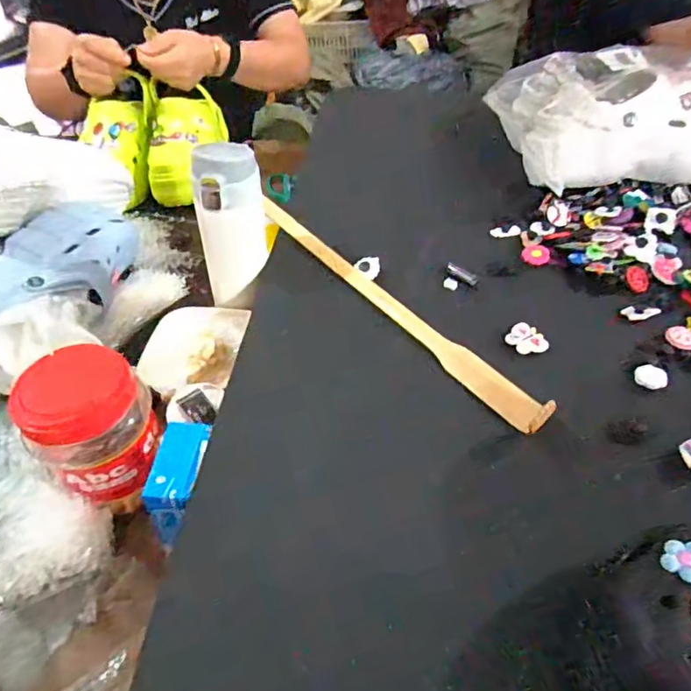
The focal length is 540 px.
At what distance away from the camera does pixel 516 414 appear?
1.318 feet

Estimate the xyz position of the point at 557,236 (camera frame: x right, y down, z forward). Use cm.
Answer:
(22.4, -11.4, 55.3)

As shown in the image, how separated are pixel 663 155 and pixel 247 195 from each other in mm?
444

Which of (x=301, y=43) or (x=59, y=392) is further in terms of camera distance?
(x=301, y=43)

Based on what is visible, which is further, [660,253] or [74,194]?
[74,194]

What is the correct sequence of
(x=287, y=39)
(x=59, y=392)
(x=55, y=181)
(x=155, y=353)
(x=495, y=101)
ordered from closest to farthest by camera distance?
(x=59, y=392)
(x=155, y=353)
(x=55, y=181)
(x=495, y=101)
(x=287, y=39)

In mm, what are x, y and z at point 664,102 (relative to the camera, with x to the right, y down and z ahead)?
(336, -256, 546)

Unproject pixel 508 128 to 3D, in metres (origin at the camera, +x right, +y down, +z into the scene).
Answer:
(0.207, -0.275, 0.668)

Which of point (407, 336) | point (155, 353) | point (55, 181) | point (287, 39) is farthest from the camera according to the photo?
point (287, 39)

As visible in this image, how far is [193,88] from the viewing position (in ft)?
2.791

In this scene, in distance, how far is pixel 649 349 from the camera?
0.448 meters

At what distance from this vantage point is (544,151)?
1.871 feet

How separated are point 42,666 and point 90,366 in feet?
0.726

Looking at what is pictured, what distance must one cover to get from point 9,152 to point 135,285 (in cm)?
18.2

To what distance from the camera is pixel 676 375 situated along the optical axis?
42.1 centimetres

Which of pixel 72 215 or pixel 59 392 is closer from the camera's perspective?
pixel 59 392

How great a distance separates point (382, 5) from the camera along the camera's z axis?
83.05 inches

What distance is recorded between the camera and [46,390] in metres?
0.425

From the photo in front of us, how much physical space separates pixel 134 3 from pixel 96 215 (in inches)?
22.02

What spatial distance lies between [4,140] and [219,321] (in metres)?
0.303

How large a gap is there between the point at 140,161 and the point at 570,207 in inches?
24.33

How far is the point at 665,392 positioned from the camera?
411 mm

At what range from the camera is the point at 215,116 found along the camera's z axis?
879 mm
